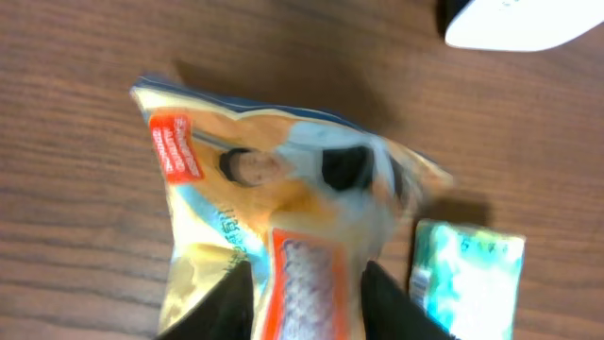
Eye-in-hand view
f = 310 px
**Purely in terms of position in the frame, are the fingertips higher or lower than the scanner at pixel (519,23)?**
lower

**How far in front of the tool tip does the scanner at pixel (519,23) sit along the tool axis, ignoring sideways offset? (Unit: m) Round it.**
0.10 m

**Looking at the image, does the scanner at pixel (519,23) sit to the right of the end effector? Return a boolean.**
true

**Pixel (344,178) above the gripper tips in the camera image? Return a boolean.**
true

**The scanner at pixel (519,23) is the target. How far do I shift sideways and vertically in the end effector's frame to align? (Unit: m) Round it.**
0.11 m to the right; 0.07 m up

